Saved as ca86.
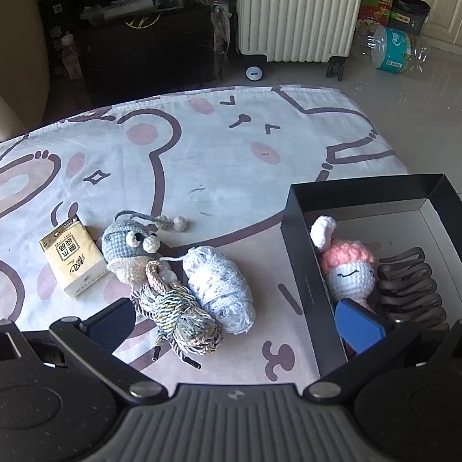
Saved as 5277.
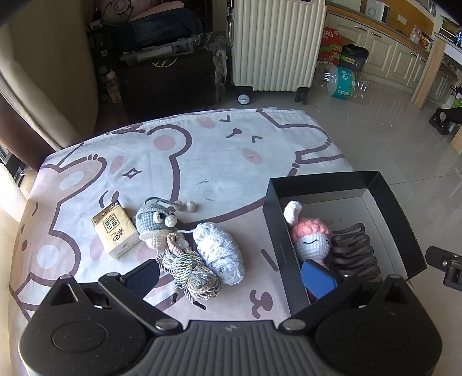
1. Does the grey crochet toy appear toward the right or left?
left
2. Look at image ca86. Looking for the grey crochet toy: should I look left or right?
left
